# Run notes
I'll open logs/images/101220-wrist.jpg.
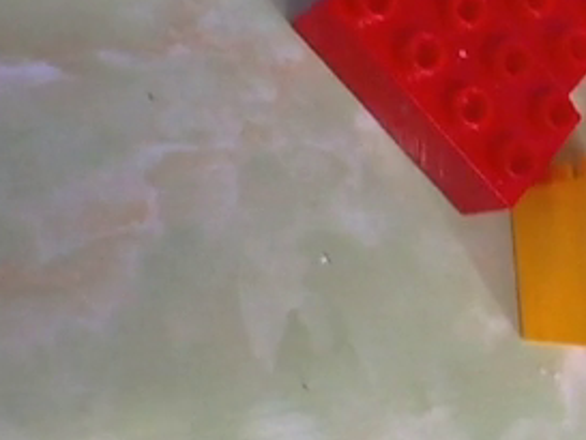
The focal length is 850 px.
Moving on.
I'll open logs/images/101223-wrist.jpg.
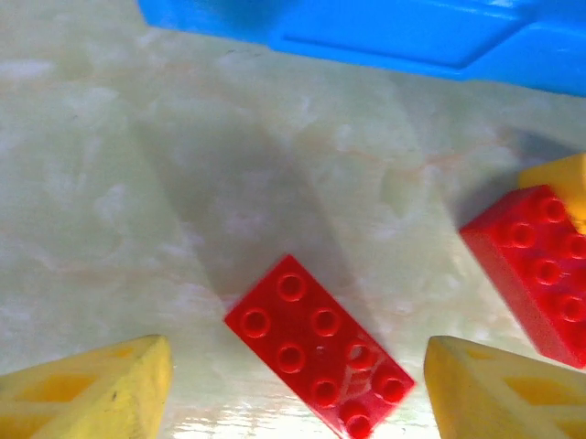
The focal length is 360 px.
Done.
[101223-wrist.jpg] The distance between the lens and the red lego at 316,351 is one hundred nineteen millimetres.
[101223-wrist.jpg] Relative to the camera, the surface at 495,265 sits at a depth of one hundred thirty-eight millimetres.
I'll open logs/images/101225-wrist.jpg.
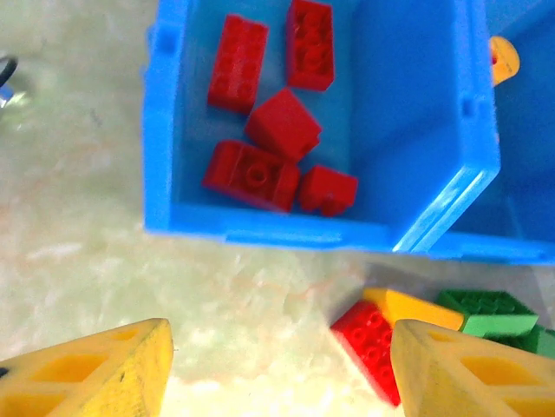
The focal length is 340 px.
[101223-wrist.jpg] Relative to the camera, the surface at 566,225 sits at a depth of one hundred thirty-one millimetres.
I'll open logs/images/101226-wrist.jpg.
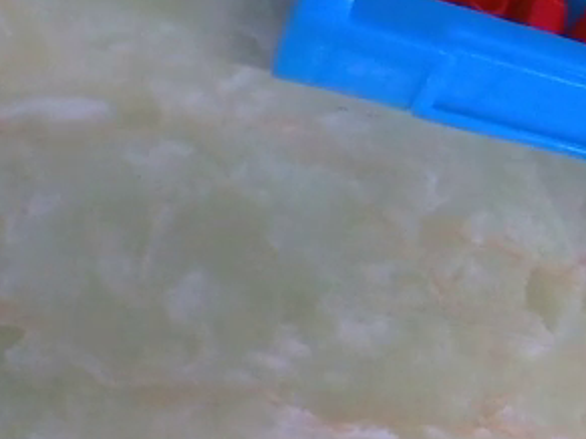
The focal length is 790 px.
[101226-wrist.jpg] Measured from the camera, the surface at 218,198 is two hundred thirty-two millimetres away.
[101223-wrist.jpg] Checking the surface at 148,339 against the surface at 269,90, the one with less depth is the surface at 148,339.
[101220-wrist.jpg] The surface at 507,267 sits two hundred sixteen millimetres from the camera.
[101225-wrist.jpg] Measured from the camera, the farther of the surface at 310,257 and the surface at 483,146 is the surface at 310,257.
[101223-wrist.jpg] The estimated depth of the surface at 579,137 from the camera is one hundred sixty millimetres.
